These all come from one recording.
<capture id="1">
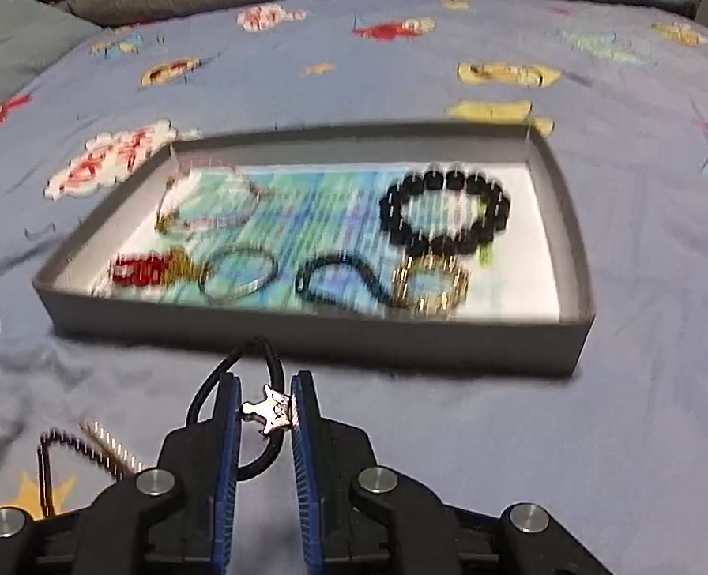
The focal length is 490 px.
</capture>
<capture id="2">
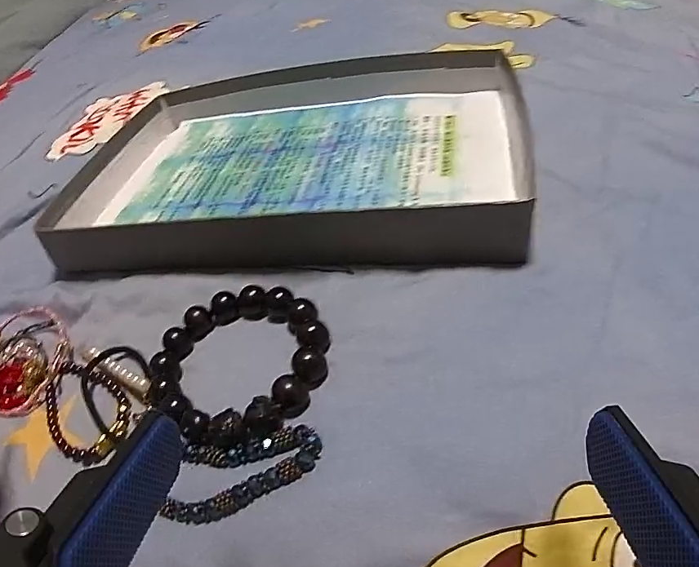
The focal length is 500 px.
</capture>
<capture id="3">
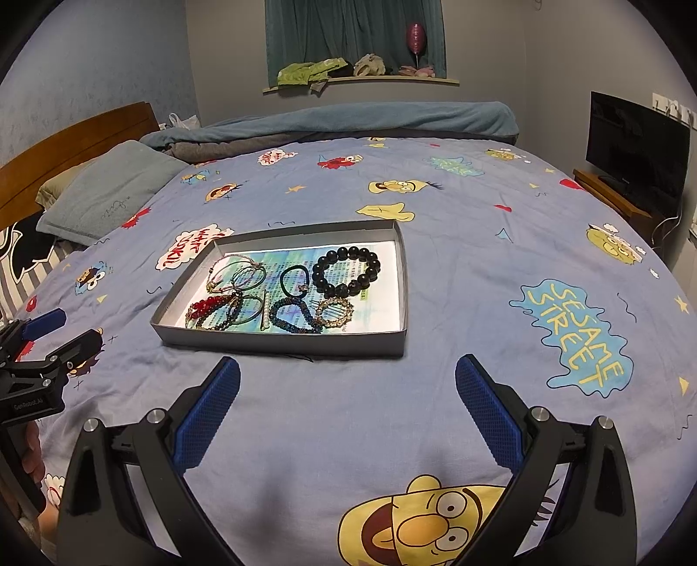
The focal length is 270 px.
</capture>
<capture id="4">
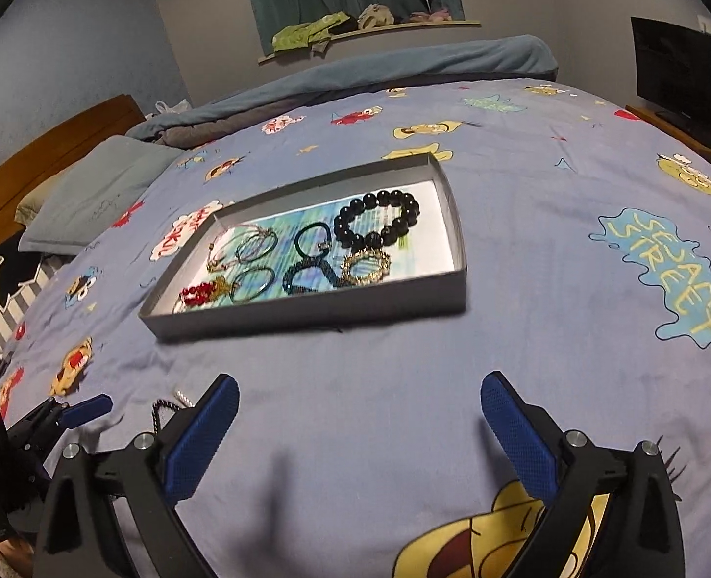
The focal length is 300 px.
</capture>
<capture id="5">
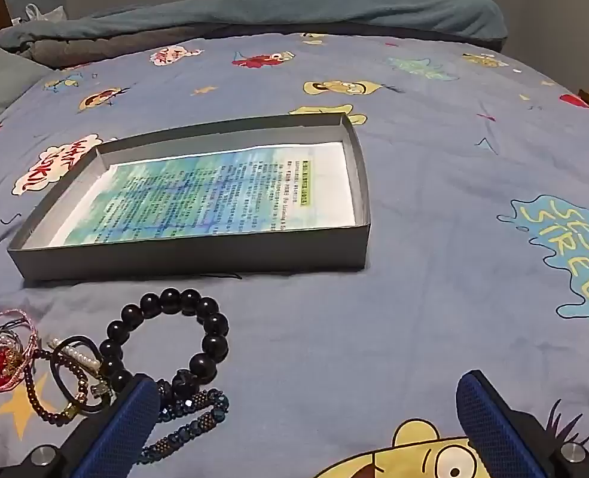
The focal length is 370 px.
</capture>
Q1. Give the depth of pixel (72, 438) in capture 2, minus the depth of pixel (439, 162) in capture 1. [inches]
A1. -5.6 inches

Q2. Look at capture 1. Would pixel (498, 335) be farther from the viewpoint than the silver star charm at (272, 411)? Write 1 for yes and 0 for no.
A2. 1

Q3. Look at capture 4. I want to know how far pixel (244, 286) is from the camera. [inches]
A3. 10.8 inches

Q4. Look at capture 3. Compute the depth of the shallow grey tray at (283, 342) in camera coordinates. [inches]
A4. 9.1 inches

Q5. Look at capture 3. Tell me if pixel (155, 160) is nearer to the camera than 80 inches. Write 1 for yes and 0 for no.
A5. 1

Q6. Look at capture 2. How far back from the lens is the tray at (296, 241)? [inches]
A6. 9.2 inches

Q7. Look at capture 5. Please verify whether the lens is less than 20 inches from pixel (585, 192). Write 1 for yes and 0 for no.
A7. 1

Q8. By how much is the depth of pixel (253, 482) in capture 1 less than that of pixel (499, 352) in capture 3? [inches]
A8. 1.4 inches

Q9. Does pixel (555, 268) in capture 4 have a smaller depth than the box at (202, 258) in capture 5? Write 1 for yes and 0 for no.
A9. 1

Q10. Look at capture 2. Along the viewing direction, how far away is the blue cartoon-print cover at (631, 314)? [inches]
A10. 7.5 inches

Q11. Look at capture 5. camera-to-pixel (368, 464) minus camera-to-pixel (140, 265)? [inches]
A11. -3.9 inches

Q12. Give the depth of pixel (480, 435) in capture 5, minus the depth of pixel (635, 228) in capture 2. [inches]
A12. -5.8 inches

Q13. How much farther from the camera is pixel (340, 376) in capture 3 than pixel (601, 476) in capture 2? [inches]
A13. 4.7 inches

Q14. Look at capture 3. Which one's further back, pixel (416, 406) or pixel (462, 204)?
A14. pixel (462, 204)

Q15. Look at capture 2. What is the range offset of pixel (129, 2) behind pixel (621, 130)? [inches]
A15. 25.0 inches

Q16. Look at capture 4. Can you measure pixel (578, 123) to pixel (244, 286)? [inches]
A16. 24.3 inches

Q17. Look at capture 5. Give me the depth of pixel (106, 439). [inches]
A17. 2.6 inches

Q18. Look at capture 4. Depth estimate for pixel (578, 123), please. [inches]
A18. 15.1 inches

